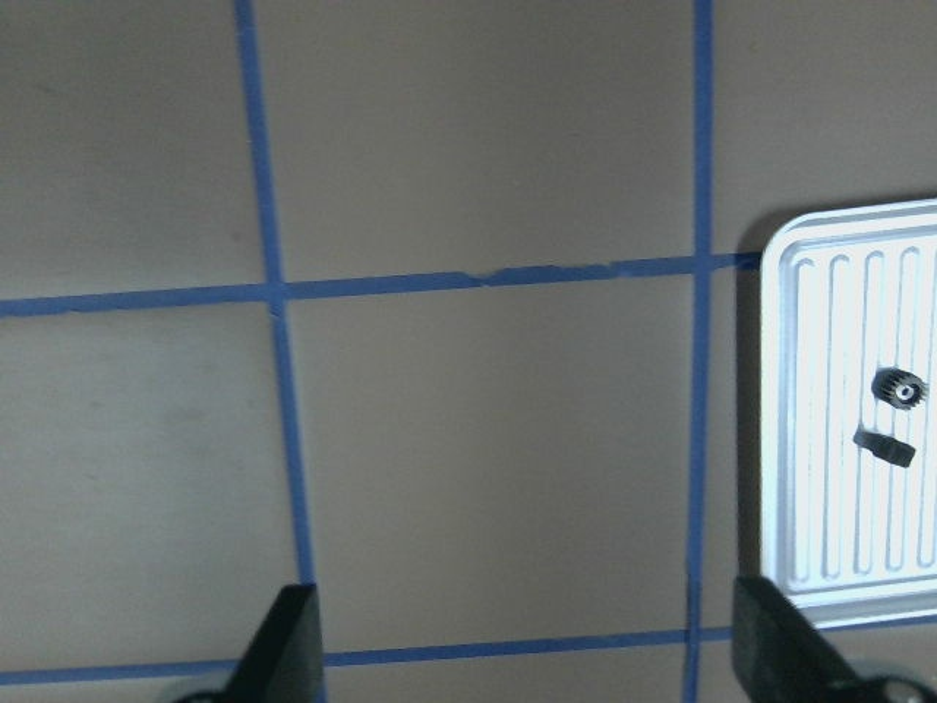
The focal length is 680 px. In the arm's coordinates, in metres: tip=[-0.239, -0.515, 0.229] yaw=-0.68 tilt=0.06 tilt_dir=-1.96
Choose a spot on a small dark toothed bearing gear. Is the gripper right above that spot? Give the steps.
Small dark toothed bearing gear: at (896, 387)
Going straight down, the gripper lands at: (485, 382)
Offset right in the image ≈ 0.237 m
Offset up in the image ≈ -0.007 m
Image right, in the arm's axes = (cos(yaw), sin(yaw)) = (cos(-0.68), sin(-0.68)) = (0.778, -0.629)
Image up, in the arm's axes = (-sin(yaw), cos(yaw)) = (0.629, 0.778)
Move = offset right * image right + offset up * image up = 0.237 * (0.778, -0.629) + (-0.007) * (0.629, 0.778) = (0.180, -0.155) m
Goal = tip + move = (-0.239, -0.515) + (0.180, -0.155) = (-0.059, -0.670) m
Distance to move = sqrt(0.180^2 + (-0.155)^2) = 0.238 m
Lined up (within 0.02 m)? 0.238 >= 0.02, so no
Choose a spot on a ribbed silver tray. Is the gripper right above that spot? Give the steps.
Ribbed silver tray: at (846, 274)
Going straight down, the gripper lands at: (485, 382)
Offset right in the image ≈ 0.208 m
Offset up in the image ≈ 0.058 m
Image right, in the arm's axes = (cos(yaw), sin(yaw)) = (cos(-0.68), sin(-0.68)) = (0.778, -0.629)
Image up, in the arm's axes = (-sin(yaw), cos(yaw)) = (0.629, 0.778)
Move = offset right * image right + offset up * image up = 0.208 * (0.778, -0.629) + 0.058 * (0.629, 0.778) = (0.198, -0.086) m
Goal = tip + move = (-0.239, -0.515) + (0.198, -0.086) = (-0.041, -0.601) m
Distance to move = sqrt(0.198^2 + (-0.086)^2) = 0.216 m
Lined up (within 0.02 m)? 0.216 >= 0.02, so no
